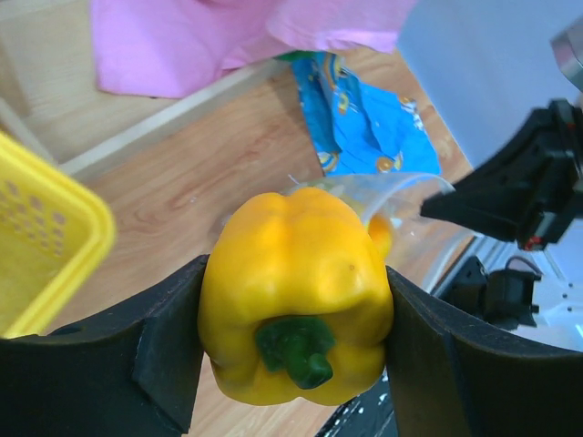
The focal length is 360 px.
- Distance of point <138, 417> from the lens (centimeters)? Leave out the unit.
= 7.6
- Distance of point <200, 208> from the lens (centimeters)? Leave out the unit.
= 46.9
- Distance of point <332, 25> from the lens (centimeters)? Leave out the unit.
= 33.0
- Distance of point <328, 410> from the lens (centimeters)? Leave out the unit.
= 49.4
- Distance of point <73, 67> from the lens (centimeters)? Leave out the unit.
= 42.4
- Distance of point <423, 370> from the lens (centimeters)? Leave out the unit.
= 8.6
